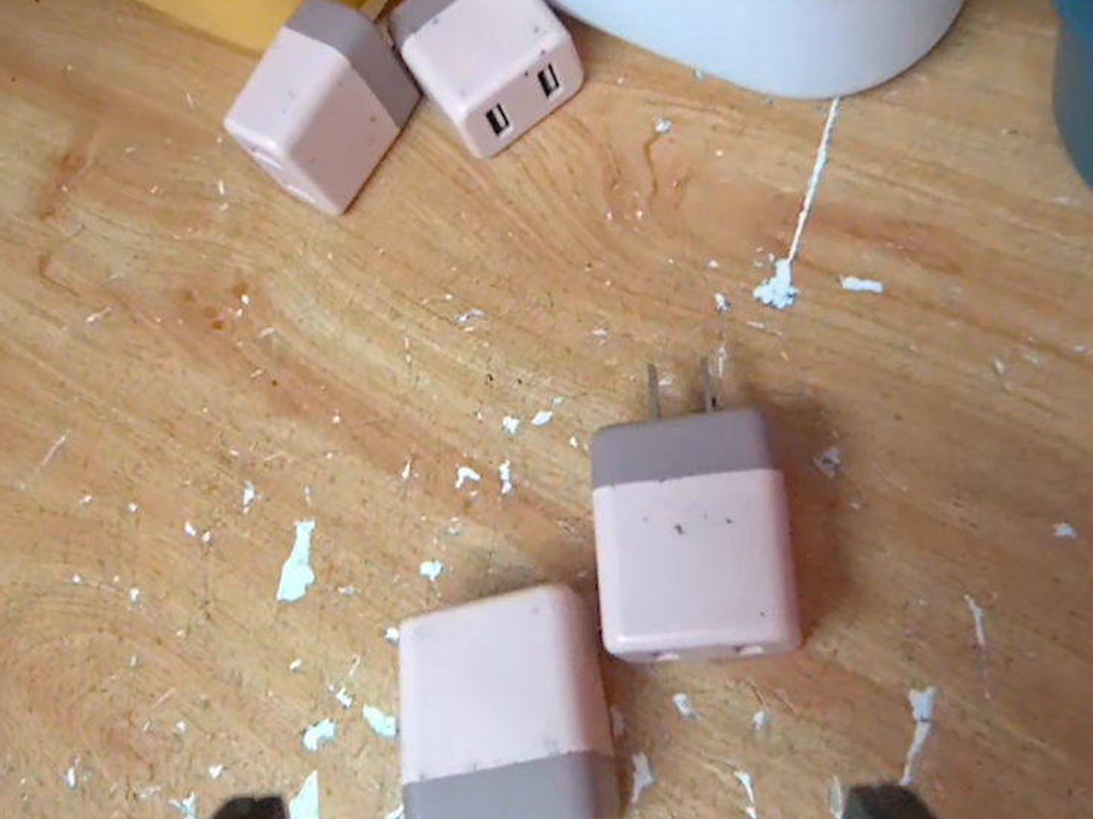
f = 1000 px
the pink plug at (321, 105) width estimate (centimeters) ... 4.3
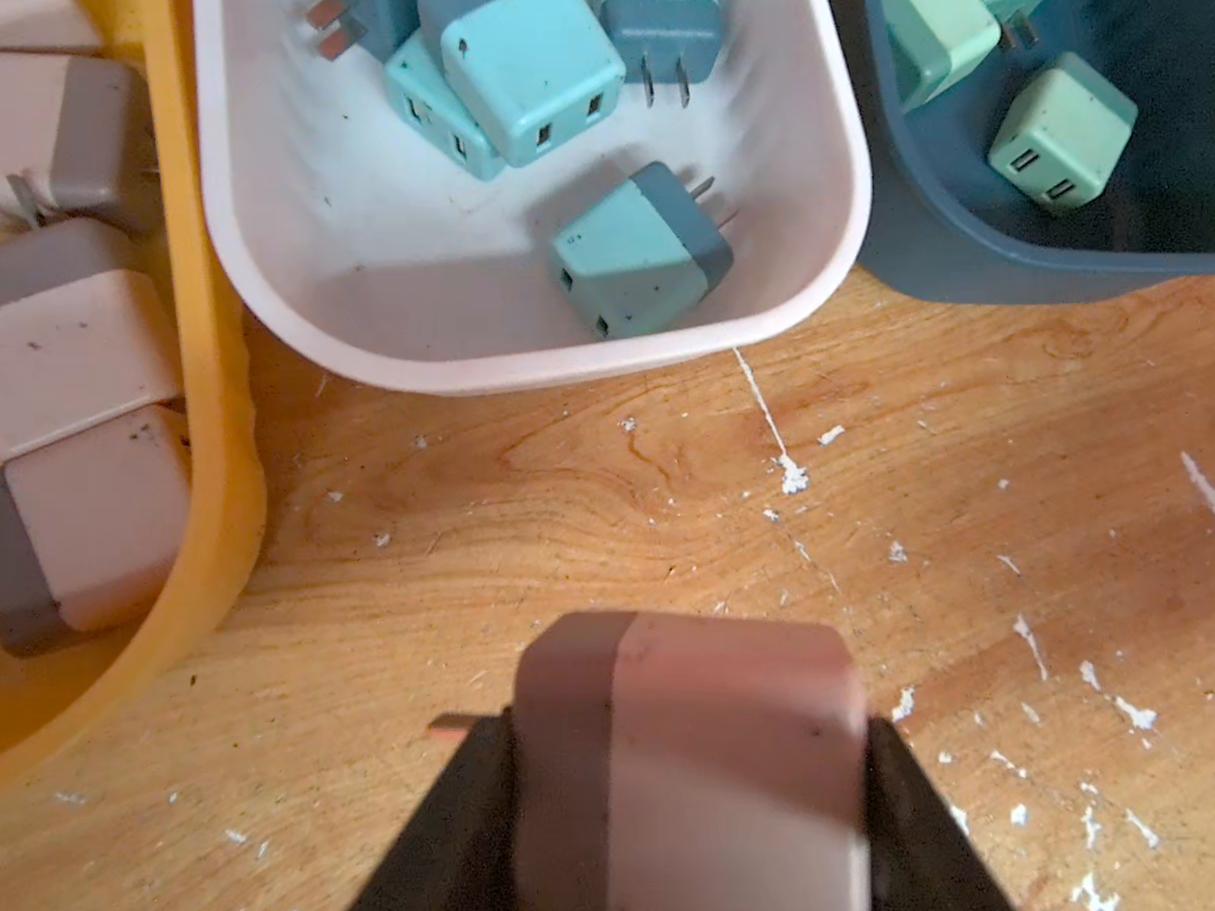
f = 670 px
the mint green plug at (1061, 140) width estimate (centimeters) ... 4.5
